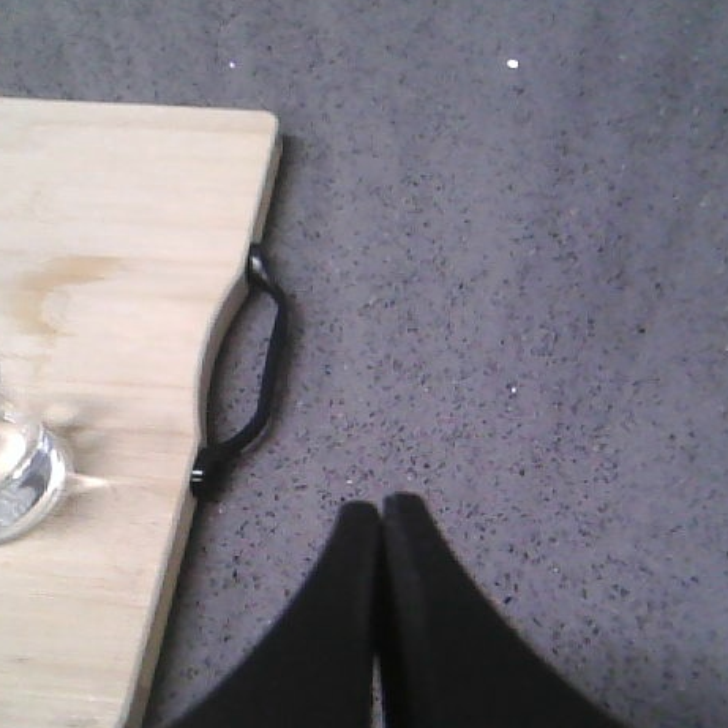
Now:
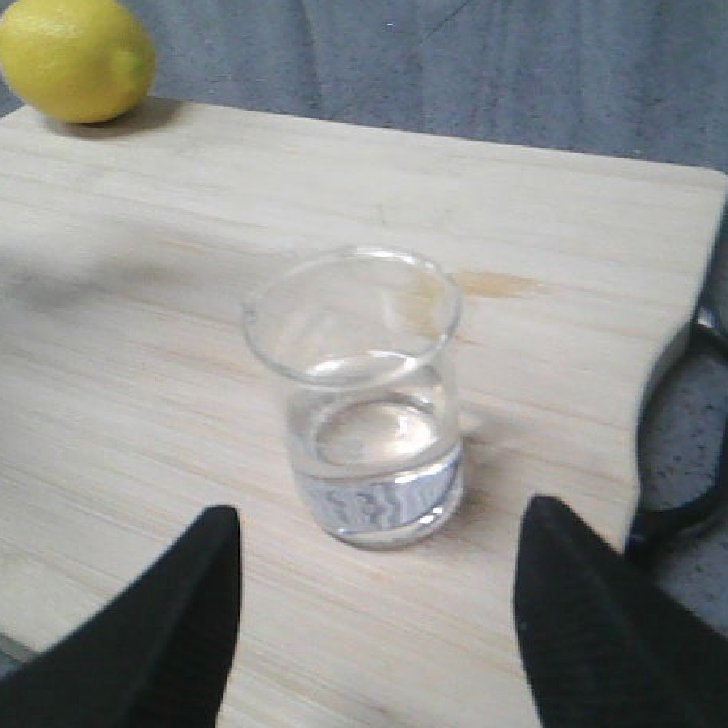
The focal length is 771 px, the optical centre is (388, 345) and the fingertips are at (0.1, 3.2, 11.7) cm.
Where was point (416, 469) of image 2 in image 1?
[19, 476]
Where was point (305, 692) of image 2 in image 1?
out of view
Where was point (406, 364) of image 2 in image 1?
out of view
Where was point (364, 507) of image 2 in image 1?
out of view
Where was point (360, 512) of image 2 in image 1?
out of view
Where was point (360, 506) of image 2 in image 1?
out of view
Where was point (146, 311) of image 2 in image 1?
out of view
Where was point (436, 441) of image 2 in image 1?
[30, 452]
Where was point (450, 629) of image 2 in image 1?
[64, 586]
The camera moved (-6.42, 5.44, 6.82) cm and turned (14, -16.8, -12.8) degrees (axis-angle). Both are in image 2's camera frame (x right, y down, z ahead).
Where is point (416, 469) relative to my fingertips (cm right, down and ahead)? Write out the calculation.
Match in image 1: (19, 476)
Lens distortion: small
Corrected for the turn = (19, 476) rotated by (-14, 16.8, 12.8) degrees = (216, 599)
Disparity in x = 216 − 416 = -200 px
Pixels from centre = 216 − 388 = -172 px
Depth = (focal length × move right − pixels from centre × move ahead) / disparity = (771 × (-6.42) − (-172) × 6.82) / (-200) = (-4949.82 − (-1173.04)) / (-200) = -3776.78 / (-200) = 18.9 cm
Right of the camera = (x − centre x) × depth / focal length = (416 − 388) × 18.9 / 771 = 0.7 cm
Down from the camera = (y − centre y) × depth / focal length = (469 − 345) × 18.9 / 771 = 3.0 cm
From the fingertips = (right, down, depth) − fingertips = (0.7, 3.0, 18.9) − (0.1, 3.2, 11.7) = (0.6, -0.2, 7.2) cm
Between the fingers? no
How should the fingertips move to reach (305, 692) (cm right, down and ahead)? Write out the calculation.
Match in image 1: out of view, so can't triangulate
Estimated depth ≈ 16.4 cm
Right of the camera = (x − centre x) × depth / focal length = (305 − 388) × 16.4 / 771 = -1.8 cm
Down from the camera = (y − centre y) × depth / focal length = (692 − 345) × 16.4 / 771 = 7.4 cm
From the fingertips = (right, down, depth) − fingertips = (-1.8, 7.4, 16.4) − (0.1, 3.2, 11.7) = (-1.9, 4.2, 4.7) cm
Between the fingers? no
